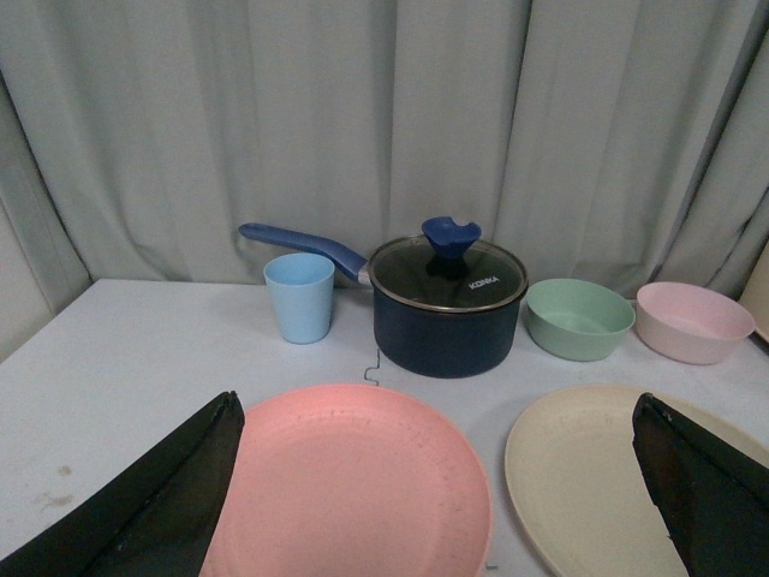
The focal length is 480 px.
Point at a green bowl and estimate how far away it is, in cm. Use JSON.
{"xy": [578, 319], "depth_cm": 60.0}
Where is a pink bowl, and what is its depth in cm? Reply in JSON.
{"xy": [695, 313], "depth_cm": 60.0}
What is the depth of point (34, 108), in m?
0.515
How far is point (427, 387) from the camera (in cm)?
49.5
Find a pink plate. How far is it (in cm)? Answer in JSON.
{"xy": [356, 481], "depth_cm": 38.7}
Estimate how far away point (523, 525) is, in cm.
33.9
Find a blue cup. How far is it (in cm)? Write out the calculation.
Position in the image: (310, 315)
Edge pixels: (299, 253), (299, 343)
Span in the image = 343 - 253 = 90 px
Physical span ≈ 10.4 cm
Distance = focal length * physical span / span in the image = 480 * 10.4 / 90 = 55.5 cm
